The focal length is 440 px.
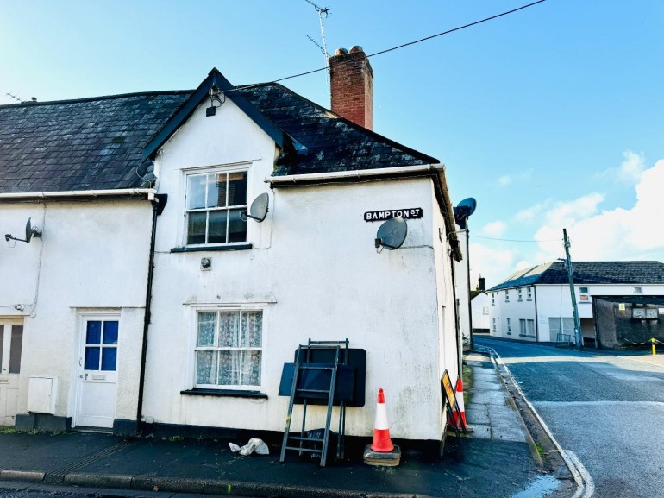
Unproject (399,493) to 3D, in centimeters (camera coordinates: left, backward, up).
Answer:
(-81, -527, -293)

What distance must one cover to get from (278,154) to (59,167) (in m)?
5.26

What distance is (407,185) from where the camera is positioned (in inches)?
288

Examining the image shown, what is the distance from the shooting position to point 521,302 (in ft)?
151

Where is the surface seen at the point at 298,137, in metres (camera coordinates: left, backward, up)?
(0.67, -8.87, 2.25)

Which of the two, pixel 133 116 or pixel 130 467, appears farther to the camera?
pixel 133 116

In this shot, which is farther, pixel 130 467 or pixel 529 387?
pixel 529 387

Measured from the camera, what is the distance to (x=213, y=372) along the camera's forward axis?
7.84 meters

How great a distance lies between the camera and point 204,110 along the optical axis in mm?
8609

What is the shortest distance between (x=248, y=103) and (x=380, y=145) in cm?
257

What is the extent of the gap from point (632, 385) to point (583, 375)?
8.41 feet

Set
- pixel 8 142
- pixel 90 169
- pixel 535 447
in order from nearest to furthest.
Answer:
pixel 535 447, pixel 90 169, pixel 8 142

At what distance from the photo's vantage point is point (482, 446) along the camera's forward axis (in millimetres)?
7168

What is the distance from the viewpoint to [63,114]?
1188cm

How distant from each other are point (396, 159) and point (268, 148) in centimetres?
237

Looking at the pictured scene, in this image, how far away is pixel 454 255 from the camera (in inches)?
544

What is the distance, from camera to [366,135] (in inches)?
330

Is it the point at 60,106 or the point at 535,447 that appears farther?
the point at 60,106

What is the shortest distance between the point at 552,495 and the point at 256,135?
23.5 feet

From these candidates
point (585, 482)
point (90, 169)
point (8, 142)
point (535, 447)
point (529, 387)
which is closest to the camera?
point (585, 482)

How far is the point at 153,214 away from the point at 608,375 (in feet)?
54.9

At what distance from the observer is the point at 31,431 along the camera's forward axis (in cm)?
814

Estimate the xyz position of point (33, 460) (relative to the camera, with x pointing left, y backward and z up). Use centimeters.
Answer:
(450, -661, -318)
